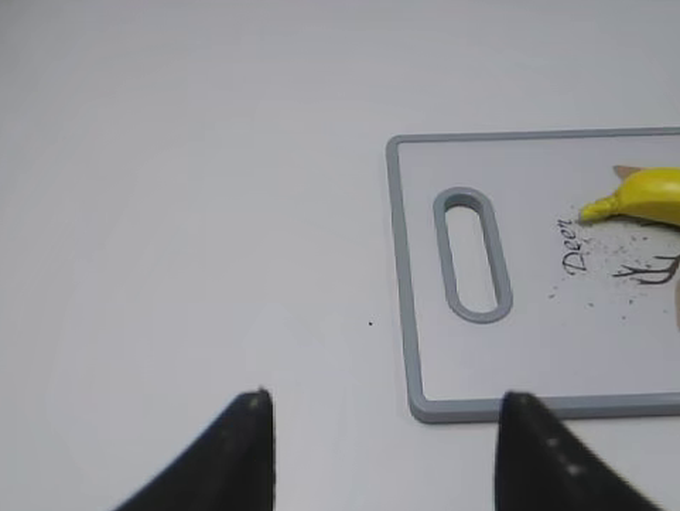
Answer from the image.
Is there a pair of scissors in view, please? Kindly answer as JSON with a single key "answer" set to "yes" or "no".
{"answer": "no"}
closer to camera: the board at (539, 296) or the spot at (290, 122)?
board at (539, 296)
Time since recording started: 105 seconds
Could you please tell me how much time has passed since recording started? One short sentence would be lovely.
105 seconds have passed since recording started.
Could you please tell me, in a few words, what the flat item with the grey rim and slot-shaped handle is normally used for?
Cutting food on
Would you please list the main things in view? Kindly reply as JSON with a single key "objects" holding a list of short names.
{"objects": ["white surface", "cutting board with grey rim", "yellow banana-like item", "dark gripper fingers"]}
